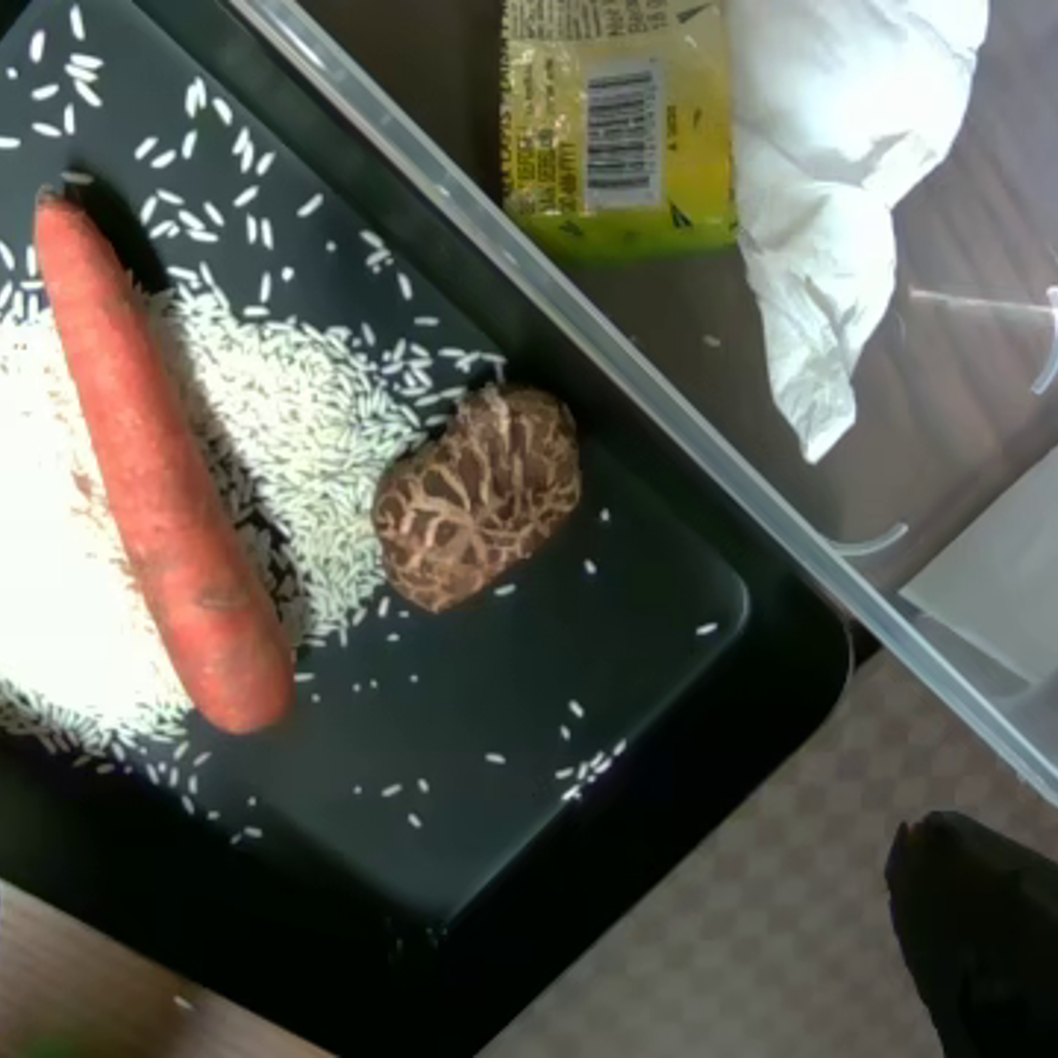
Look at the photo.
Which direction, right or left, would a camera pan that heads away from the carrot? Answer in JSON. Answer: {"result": "right"}
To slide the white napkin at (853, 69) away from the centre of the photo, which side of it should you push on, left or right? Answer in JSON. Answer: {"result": "left"}
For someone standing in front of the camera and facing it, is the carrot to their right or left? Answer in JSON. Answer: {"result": "right"}
